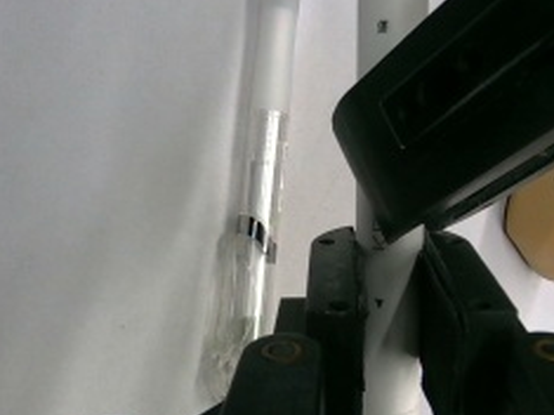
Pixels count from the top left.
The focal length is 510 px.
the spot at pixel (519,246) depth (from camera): 0.243m
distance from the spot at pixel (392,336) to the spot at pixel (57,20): 0.101m
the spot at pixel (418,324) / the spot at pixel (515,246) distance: 0.190m
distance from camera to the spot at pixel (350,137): 0.070m
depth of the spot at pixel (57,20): 0.123m
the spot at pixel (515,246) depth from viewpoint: 0.248m
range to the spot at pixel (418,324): 0.085m
